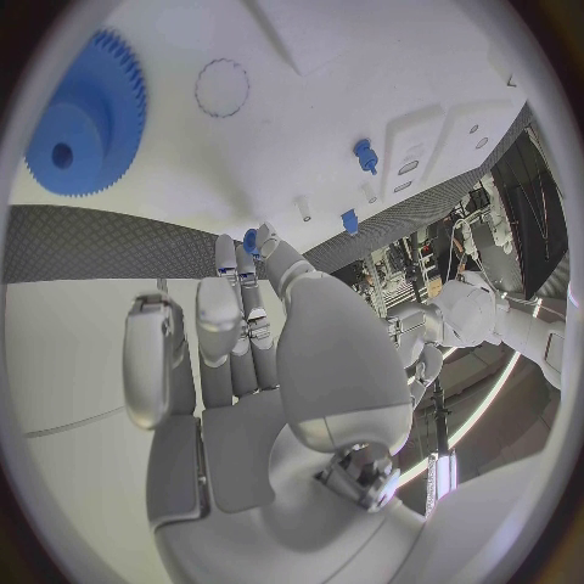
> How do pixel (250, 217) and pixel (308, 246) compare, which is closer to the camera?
pixel (250, 217)
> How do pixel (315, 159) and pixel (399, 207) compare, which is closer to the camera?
pixel (315, 159)
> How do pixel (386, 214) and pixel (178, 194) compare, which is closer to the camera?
pixel (178, 194)
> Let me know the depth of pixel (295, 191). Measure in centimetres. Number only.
13.9
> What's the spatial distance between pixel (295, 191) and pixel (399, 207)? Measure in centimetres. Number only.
23.9
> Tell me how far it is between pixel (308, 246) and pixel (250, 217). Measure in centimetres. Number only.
16.0
